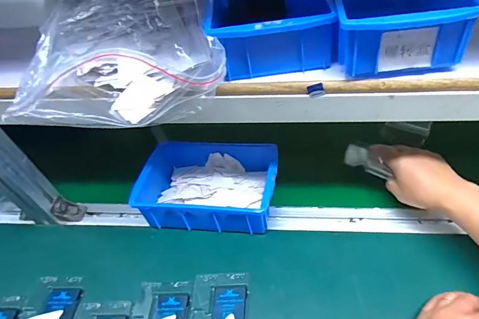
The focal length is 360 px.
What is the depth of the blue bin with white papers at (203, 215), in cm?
56.9
